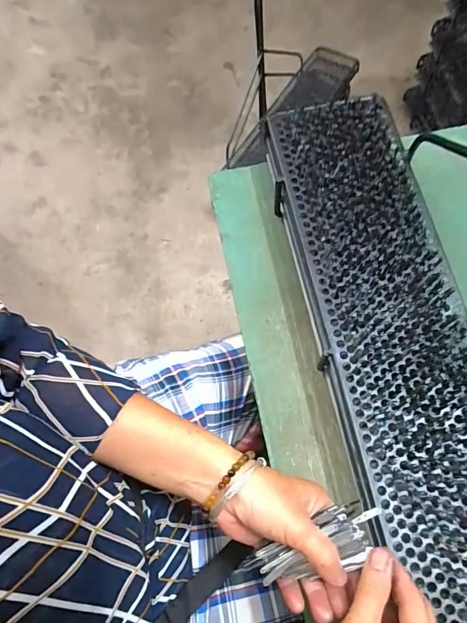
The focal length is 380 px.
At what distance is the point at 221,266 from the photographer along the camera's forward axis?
1.214m

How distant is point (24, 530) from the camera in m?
0.190

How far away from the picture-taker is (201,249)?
1261 mm

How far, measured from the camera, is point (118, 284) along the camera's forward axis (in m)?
1.252

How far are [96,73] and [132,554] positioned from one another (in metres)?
1.847

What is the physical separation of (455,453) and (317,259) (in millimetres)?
231

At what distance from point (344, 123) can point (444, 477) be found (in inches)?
15.43

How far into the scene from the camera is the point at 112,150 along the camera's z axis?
149.3cm

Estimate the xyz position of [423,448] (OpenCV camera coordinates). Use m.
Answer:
(0.170, 0.124, 0.313)

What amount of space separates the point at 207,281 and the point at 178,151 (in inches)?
19.61

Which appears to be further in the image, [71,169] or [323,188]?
[71,169]

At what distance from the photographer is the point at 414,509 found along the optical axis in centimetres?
29.2

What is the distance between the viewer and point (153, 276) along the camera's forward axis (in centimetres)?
124.1

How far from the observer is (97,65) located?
171.5 cm

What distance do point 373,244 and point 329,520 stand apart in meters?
0.276

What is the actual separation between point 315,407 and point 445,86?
1.237 m

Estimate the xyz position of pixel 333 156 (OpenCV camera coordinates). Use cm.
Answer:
(11.3, -16.0, 45.8)

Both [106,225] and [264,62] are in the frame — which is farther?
[106,225]

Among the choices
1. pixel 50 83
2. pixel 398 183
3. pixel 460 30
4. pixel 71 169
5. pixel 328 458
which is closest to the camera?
pixel 328 458

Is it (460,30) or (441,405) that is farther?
(460,30)

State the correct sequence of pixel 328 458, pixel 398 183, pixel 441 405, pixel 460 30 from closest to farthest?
pixel 441 405 → pixel 328 458 → pixel 398 183 → pixel 460 30

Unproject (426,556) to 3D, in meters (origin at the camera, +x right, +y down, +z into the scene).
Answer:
(0.161, 0.204, 0.273)

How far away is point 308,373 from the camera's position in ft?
1.411
